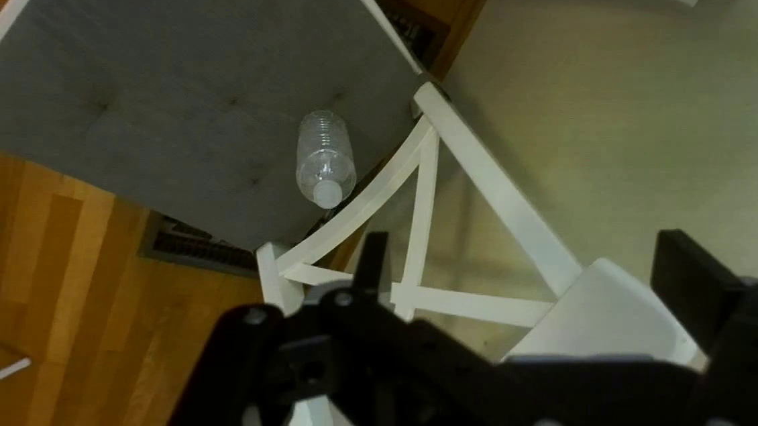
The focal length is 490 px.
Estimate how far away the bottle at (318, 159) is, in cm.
50.8
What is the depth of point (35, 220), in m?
1.106
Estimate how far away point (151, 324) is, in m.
1.342
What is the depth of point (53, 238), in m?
1.138
